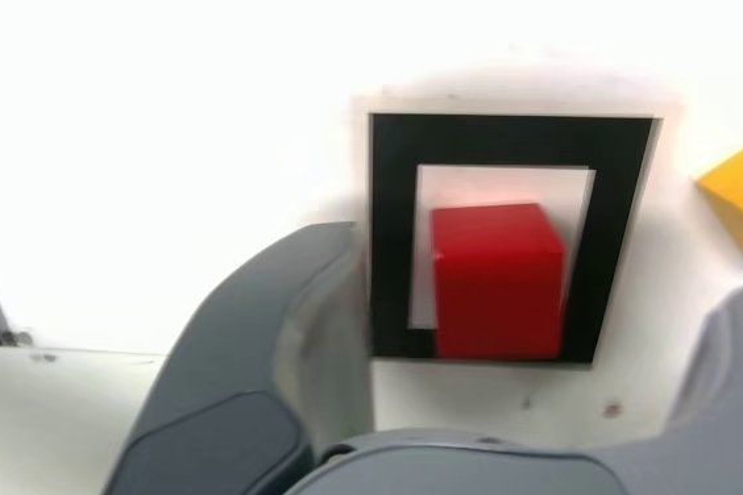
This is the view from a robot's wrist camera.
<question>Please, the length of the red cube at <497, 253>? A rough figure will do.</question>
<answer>Approx. 6 centimetres.</answer>
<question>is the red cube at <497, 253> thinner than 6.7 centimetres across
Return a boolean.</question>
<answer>True</answer>
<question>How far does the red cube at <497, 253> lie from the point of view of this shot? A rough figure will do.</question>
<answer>Approx. 16 centimetres.</answer>
